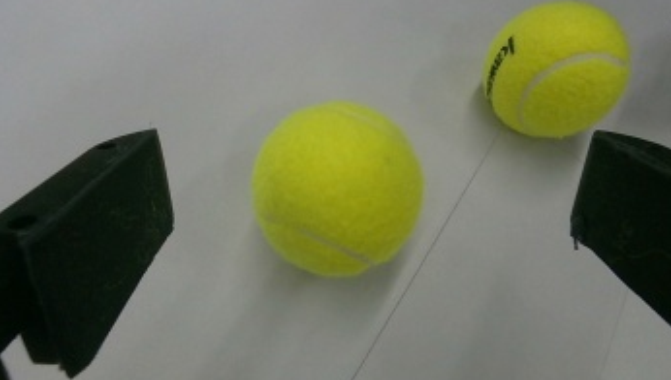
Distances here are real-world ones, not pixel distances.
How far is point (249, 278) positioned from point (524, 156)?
0.520ft

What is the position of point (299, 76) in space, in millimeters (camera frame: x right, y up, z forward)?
(-19, 61, 226)

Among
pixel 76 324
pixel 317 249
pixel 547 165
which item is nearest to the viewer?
pixel 76 324

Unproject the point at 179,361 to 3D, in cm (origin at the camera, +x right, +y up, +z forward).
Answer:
(-6.0, -6.6, 16.2)

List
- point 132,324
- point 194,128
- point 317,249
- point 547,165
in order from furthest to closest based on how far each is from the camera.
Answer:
point 547,165 > point 194,128 > point 132,324 > point 317,249

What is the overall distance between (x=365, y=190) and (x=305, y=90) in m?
0.106

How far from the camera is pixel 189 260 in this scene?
17.8cm

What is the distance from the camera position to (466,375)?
0.176 meters

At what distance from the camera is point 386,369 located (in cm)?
17.2

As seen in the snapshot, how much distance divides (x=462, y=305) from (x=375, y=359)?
0.047 meters

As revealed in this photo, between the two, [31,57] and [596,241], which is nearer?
[596,241]

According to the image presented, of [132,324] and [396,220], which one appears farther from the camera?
[132,324]

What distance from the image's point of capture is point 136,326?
0.165 meters

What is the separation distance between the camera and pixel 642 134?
247mm

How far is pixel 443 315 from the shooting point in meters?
0.185

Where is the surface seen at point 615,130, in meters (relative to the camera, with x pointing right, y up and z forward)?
(0.168, 0.035, 0.245)

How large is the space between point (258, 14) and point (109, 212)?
0.649ft

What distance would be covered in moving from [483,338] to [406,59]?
0.155 meters

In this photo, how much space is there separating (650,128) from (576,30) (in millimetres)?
115

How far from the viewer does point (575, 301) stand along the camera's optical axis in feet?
0.645

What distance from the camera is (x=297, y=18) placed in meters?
0.243

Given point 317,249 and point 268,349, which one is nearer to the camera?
point 317,249

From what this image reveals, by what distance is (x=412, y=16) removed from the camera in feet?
0.850
